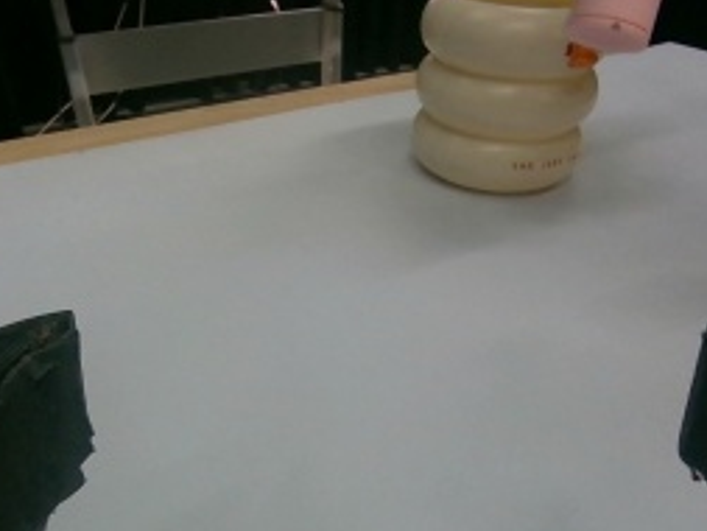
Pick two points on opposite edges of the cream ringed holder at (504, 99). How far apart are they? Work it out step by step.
Physical size ≈ 9.6 cm
Opposite edges: (417, 86), (596, 86)
Size in pixels = 596 − 417 = 179 px
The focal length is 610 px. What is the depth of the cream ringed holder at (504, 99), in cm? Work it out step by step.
Depth = focal length × physical size ÷ size in pixels = 610 × 9.6 ÷ 179 = 32.7 cm
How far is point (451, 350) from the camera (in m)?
0.246
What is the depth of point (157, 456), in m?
0.203
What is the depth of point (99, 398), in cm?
22.4
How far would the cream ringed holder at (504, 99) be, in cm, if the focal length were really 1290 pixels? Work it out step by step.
Depth = focal length × physical size ÷ size in pixels = 1290 × 9.6 ÷ 179 = 69.2 cm
